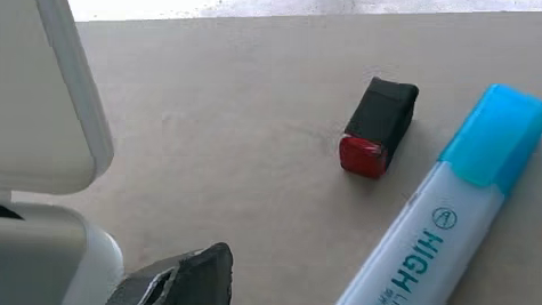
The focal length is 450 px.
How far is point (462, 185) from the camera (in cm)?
13.5
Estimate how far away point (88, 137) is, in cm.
11.6
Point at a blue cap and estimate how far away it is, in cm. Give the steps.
Position in the image: (487, 153)
Edges: (465, 119), (529, 155)
Apparent size = √((529 − 465)² + (155 − 119)²) = 73 px
True size ≈ 2.3 cm
Depth = focal length × true size ÷ apparent size = 450 × 2.3 ÷ 73 = 14.2 cm
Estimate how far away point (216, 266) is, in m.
0.091
